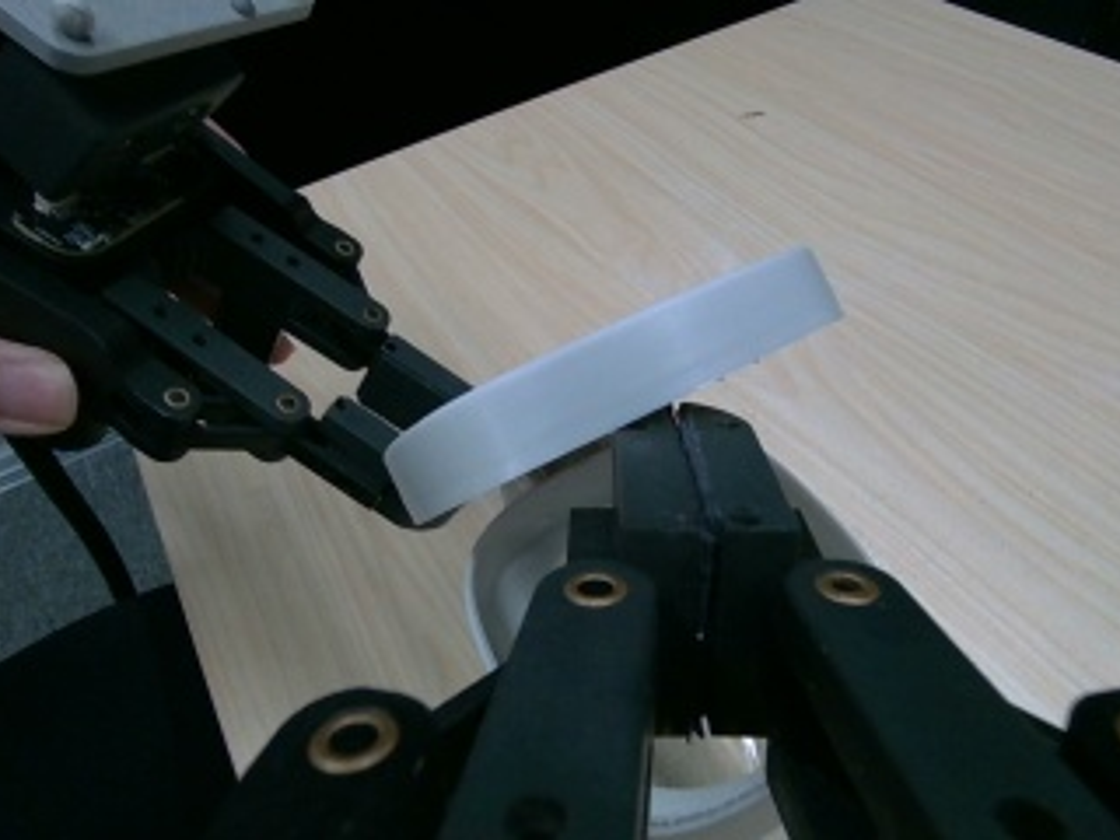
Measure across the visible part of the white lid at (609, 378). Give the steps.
Actual size ~ 1.3 cm
Edge pixels: (588, 335), (630, 420)
Size in pixels = sqrt((630 - 588)**2 + (420 - 335)**2) = 95 px
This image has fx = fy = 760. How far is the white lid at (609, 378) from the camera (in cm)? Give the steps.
Distance from the camera = focal length * actual size / size in pixels = 760 * 1.3 / 95 = 10.4 cm
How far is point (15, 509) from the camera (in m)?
1.083
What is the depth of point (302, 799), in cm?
5.3
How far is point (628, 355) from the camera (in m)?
0.103
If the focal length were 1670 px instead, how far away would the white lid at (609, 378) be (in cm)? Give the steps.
Distance from the camera = focal length * actual size / size in pixels = 1670 * 1.3 / 95 = 22.9 cm
